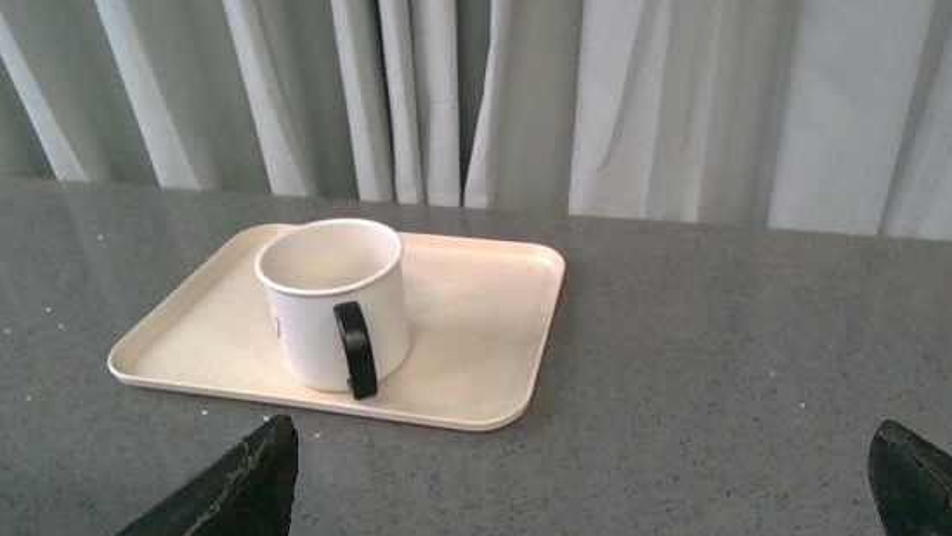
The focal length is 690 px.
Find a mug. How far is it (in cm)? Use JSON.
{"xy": [340, 292], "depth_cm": 41.2}
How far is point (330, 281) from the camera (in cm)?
48.5
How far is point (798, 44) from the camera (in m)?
0.559
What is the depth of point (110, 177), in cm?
79.8
